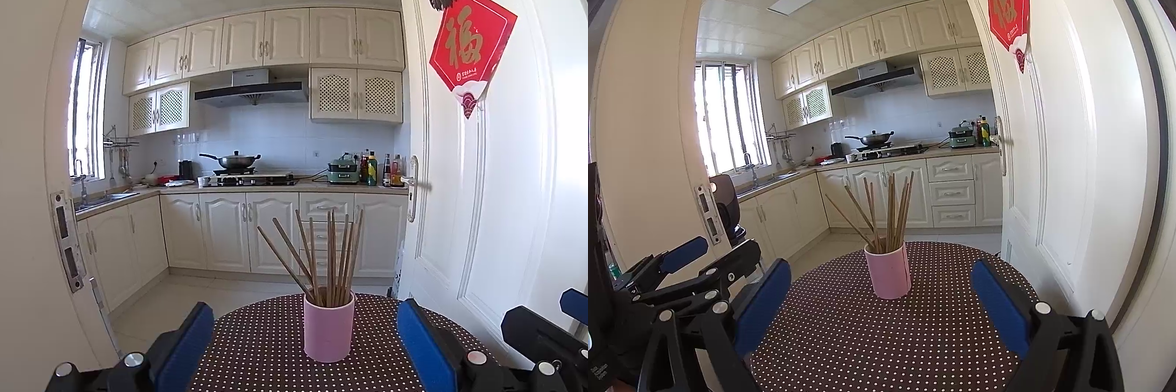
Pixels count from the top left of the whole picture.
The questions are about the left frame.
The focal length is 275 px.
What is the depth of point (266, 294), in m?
2.001
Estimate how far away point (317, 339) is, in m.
0.404
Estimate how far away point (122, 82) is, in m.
1.923
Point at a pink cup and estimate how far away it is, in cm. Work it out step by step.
Pixel: (328, 331)
Edge pixels: (303, 329), (352, 331)
Size in pixels = sqrt((352 - 303)**2 + (331 - 329)**2) = 49 px
Physical size ~ 7.6 cm
Distance = focal length * physical size / size in pixels = 275 * 7.6 / 49 = 42.7 cm
